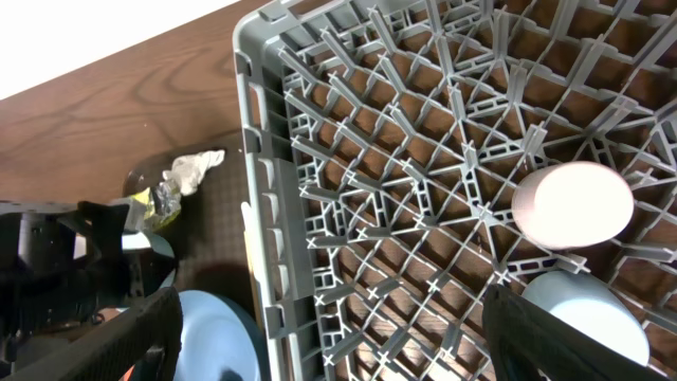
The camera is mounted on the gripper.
The grey rack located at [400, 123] — left of the gripper or not? Format: JSON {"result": false}
Depth to the grey rack, please. [inches] Format: JSON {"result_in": 13.2}
